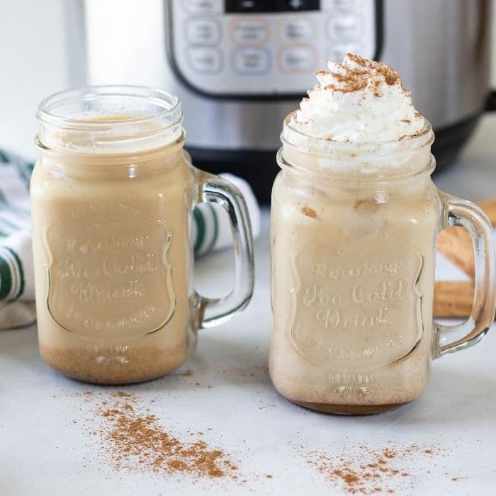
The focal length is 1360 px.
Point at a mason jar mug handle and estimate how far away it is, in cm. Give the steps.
Position in the image: (240, 246)
Edges: (227, 181), (229, 319)
Apparent span = √((229 − 227)² + (319 − 181)²) = 138 px
Physical span ≈ 6.6 cm
Depth = focal length × physical span ÷ apparent span = 1360 × 6.6 ÷ 138 = 65.0 cm
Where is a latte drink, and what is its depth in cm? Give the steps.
Position in the image: (117, 237)
Edges: (113, 88), (122, 382)
Apparent span = √((122 − 113)² + (382 − 88)²) = 294 px
Physical span ≈ 13.5 cm
Depth = focal length × physical span ÷ apparent span = 1360 × 13.5 ÷ 294 = 62.4 cm
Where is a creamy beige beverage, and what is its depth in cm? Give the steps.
Position in the image: (354, 246)
Edges: (348, 410), (360, 59)
Apparent span = √((360 − 348)² + (410 − 59)²) = 351 px
Physical span ≈ 15.4 cm
Depth = focal length × physical span ÷ apparent span = 1360 × 15.4 ÷ 351 = 59.7 cm
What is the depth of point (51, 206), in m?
0.617
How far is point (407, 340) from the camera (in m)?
0.607
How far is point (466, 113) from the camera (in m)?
0.856
